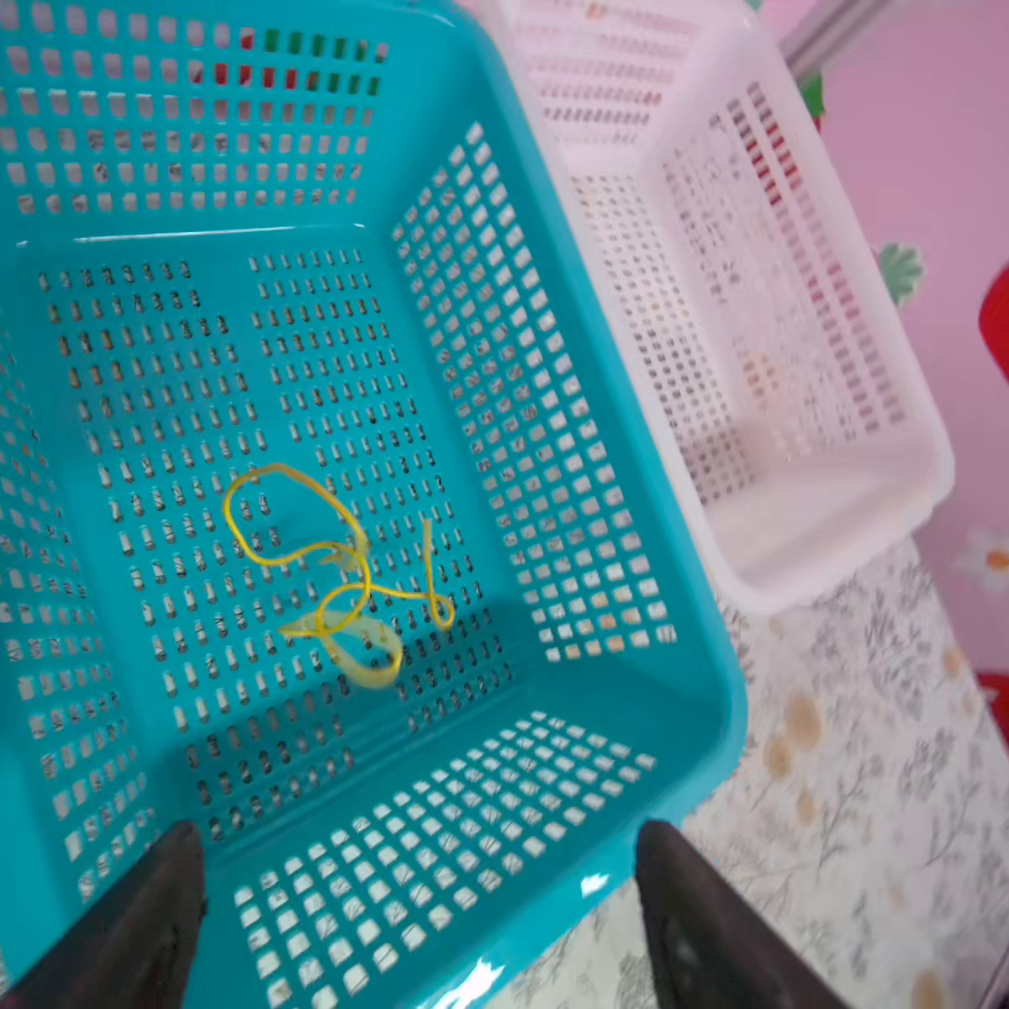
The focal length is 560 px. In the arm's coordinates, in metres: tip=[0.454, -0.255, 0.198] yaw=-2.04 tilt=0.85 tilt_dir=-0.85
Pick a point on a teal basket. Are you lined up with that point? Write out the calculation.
Teal basket: at (187, 243)
Spot straight below the gripper: (261, 774)
Error right in the picture ≈ -0.058 m
Error up in the picture ≈ 0.238 m
Picture right, in the arm's axes = (cos(yaw), sin(yaw)) = (cos(-2.04), sin(-2.04)) = (-0.452, -0.892)
Picture up, in the arm's axes = (-sin(yaw), cos(yaw)) = (0.892, -0.452)
Move = error right * picture right + error up * picture up = -0.058 * (-0.452, -0.892) + 0.238 * (0.892, -0.452) = (0.239, -0.056) m
Target = tip + move = (0.454, -0.255) + (0.239, -0.056) = (0.693, -0.311) m
Length of the move = sqrt(0.239^2 + (-0.056)^2) = 0.245 m
Lined up (within 0.02 m)? 0.245 >= 0.02, so no
